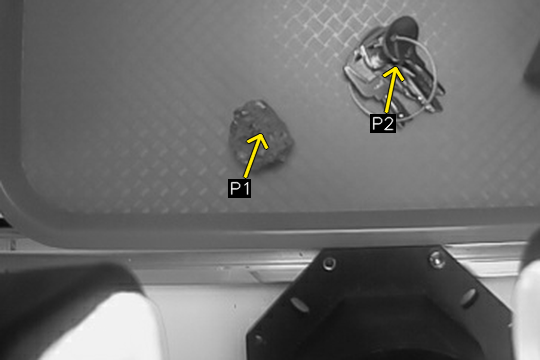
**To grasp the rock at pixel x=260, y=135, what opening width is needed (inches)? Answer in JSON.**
{"value_in": 1.2}

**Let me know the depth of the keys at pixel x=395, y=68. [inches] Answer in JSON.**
{"value_in": 11.1}

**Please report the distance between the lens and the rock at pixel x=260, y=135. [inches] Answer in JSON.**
{"value_in": 10.2}

